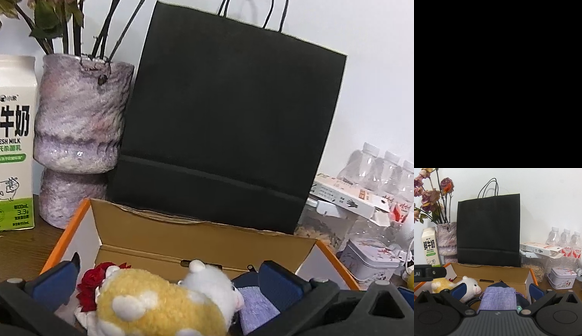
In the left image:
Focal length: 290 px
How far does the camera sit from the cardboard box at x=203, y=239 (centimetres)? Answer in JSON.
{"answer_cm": 36.1}
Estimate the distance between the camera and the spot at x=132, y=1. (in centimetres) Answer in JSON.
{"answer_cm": 38.6}
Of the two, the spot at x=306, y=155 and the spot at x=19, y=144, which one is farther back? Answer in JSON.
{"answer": "spot at x=306, y=155"}
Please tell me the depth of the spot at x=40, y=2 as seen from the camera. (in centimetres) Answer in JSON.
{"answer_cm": 26.6}
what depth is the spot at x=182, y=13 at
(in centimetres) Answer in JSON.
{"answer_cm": 30.8}
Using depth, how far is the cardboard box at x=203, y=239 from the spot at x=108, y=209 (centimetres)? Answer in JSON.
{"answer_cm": 12.6}
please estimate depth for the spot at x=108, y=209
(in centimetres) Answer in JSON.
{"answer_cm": 33.2}
